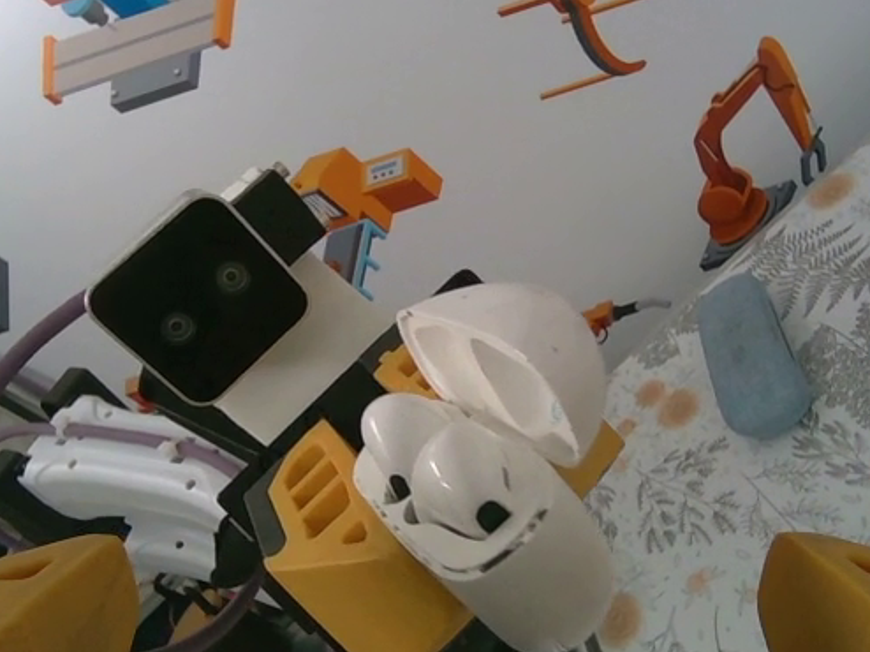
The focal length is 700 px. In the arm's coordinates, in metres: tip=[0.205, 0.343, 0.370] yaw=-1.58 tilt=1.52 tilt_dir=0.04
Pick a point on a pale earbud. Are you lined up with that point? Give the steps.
Pale earbud: at (464, 476)
Spot straight below the gripper: (448, 568)
Error right in the image ~ 0.010 m
Error up in the image ~ 0.004 m
Image right, in the arm's axes = (cos(yaw), sin(yaw)) = (cos(-1.58), sin(-1.58)) = (-0.009, -1.000)
Image up, in the arm's axes = (-sin(yaw), cos(yaw)) = (1.000, -0.009)
Move = error right * image right + error up * image up = 0.010 * (-0.009, -1.000) + 0.004 * (1.000, -0.009) = (0.004, -0.010) m
Goal = tip + move = (0.205, 0.343) + (0.004, -0.010) = (0.209, 0.333) m
Length of the move = sqrt(0.004**2 + (-0.010)**2) = 0.011 m
Lined up (within 0.02 m)? 0.011 < 0.02, so yes
